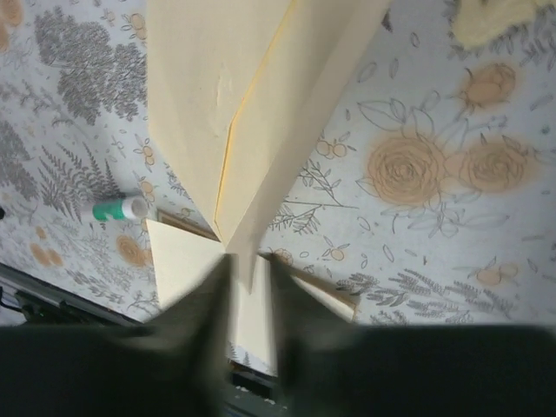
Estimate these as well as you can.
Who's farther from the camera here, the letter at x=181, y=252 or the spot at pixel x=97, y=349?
The letter at x=181, y=252.

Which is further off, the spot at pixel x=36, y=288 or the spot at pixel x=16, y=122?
The spot at pixel x=36, y=288.

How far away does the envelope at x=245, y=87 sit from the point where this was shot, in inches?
8.7 inches.

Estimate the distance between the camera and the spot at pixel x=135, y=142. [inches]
11.8 inches.

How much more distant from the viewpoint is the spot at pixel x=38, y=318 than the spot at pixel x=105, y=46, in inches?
12.0 inches.

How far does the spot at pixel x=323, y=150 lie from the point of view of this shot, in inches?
9.0 inches.

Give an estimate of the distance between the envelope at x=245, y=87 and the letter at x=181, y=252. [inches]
7.1 inches.

